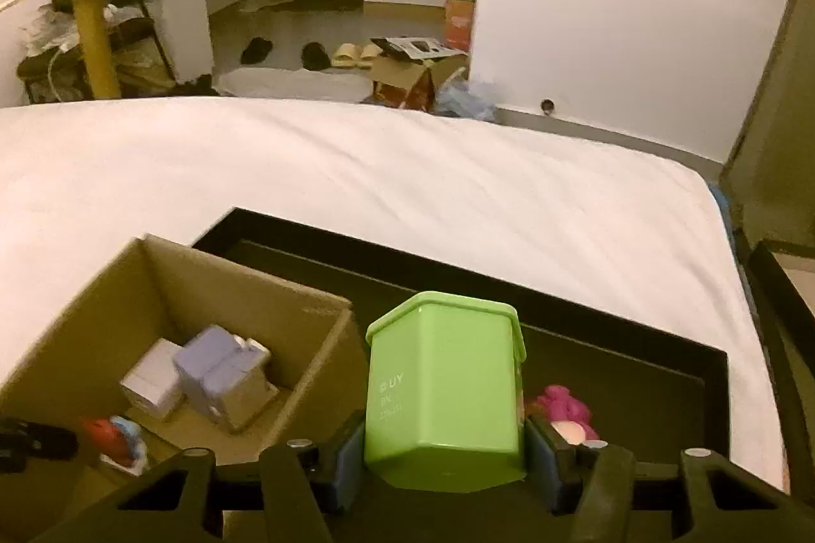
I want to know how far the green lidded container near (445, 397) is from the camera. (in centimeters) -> 12cm.
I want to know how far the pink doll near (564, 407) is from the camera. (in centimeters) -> 28cm.
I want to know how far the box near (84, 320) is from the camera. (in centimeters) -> 22cm.
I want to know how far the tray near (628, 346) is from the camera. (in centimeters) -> 34cm.
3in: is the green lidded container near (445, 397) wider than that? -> No.
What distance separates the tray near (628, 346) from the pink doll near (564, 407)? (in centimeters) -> 9cm.
